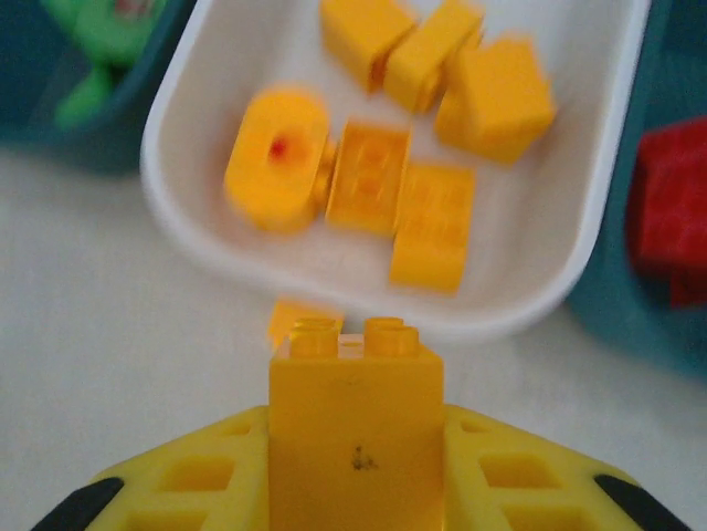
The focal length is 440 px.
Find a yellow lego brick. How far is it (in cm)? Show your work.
Pixel: (371, 159)
Edge pixels: (358, 230), (378, 126)
Size in pixels = √((378 − 358)² + (230 − 126)²) = 106 px
Actual size ≈ 4.8 cm
Depth = focal length × actual size ÷ size in pixels = 440 × 4.8 ÷ 106 = 19.9 cm
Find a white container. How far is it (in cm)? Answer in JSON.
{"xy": [538, 209], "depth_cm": 19.0}
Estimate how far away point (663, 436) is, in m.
0.194
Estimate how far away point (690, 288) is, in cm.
19.1
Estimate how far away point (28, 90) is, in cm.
22.9
